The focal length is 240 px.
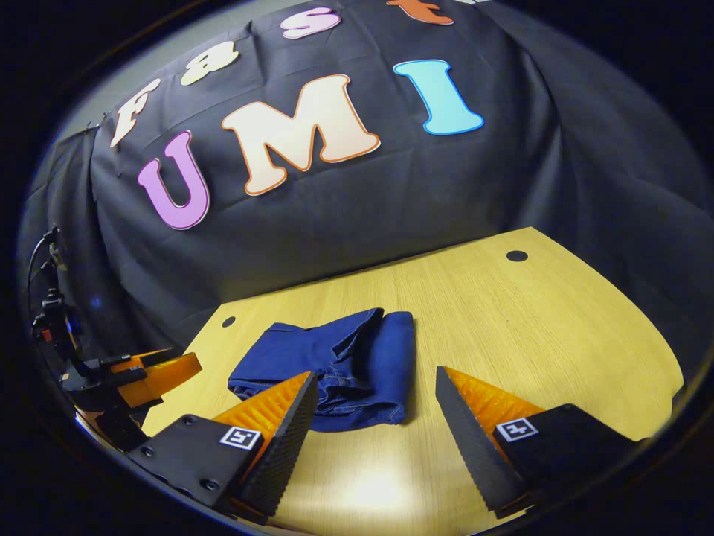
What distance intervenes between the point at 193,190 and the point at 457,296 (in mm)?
777

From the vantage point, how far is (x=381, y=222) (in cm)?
63.6

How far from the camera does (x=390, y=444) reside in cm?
23.4

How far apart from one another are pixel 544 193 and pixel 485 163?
10.26 inches

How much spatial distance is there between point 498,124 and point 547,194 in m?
0.308

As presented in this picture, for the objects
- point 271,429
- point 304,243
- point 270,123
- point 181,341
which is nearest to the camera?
point 271,429

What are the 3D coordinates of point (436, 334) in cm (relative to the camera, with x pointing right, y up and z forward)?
(14.2, -13.5, 39.8)

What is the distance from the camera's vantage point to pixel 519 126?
1.511 ft

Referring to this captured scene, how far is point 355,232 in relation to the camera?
0.653 m

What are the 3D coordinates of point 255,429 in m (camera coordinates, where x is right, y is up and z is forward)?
(-0.046, -0.080, 0.075)

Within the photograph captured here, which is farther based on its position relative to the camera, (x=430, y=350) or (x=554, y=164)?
(x=554, y=164)

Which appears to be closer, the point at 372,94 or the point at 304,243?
the point at 372,94

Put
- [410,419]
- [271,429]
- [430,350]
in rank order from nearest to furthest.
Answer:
[271,429] → [410,419] → [430,350]

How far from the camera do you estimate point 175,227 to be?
0.612 meters

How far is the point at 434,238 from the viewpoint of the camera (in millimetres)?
654

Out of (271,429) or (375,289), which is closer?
(271,429)

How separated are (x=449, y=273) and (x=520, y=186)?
400 millimetres

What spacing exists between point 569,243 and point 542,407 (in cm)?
78.7

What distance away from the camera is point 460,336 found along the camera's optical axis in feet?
1.226

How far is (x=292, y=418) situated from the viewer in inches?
3.55

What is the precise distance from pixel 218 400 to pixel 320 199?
610mm

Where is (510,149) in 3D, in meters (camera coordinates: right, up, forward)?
(0.431, 0.392, 0.501)

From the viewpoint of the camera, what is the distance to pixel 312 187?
584mm
